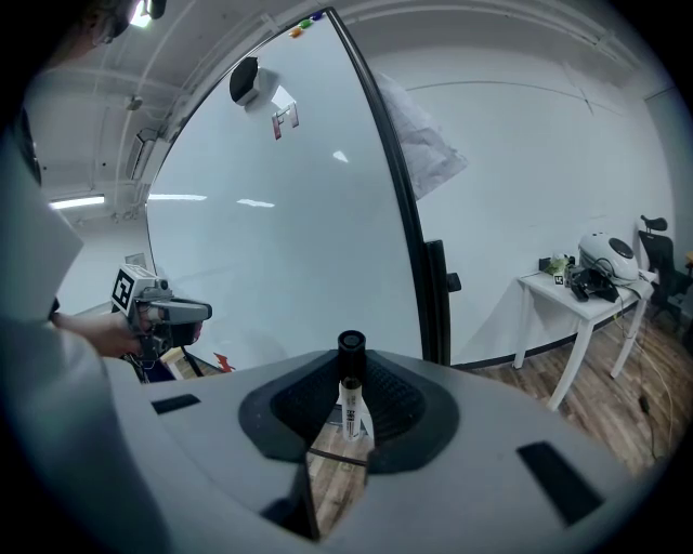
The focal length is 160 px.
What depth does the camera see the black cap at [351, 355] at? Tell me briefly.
The camera sees the black cap at [351, 355] at a depth of 9.6 centimetres.
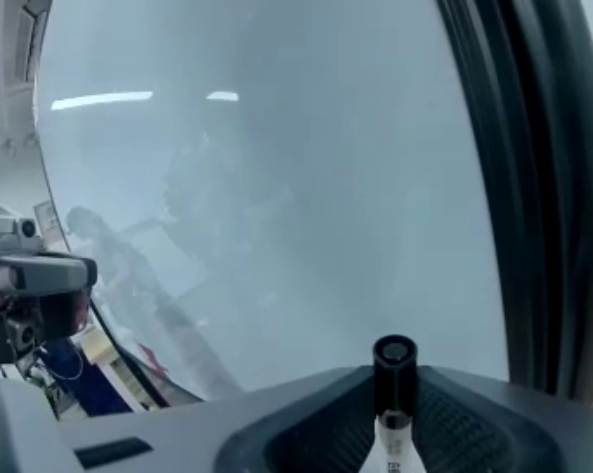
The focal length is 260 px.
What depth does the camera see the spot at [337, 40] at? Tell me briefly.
The camera sees the spot at [337, 40] at a depth of 9.2 centimetres.
